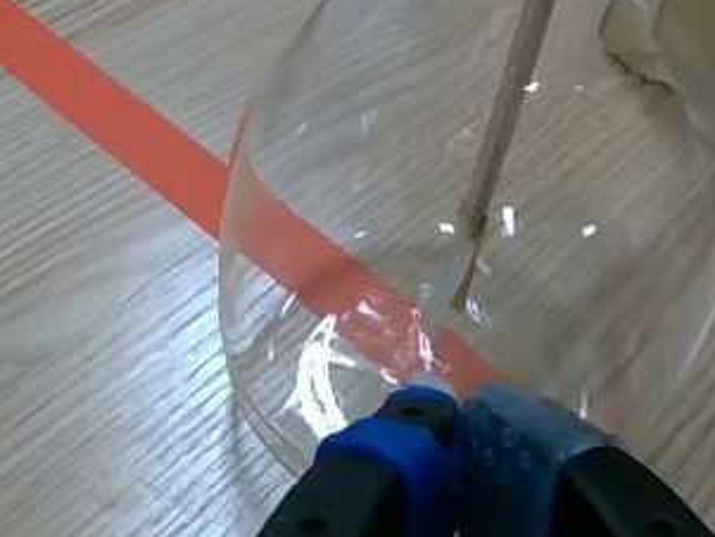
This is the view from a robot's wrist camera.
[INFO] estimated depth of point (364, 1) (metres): 0.143
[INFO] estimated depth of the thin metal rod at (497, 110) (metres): 0.130
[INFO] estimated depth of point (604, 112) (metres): 0.134
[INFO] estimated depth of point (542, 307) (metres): 0.140
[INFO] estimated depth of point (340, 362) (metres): 0.148
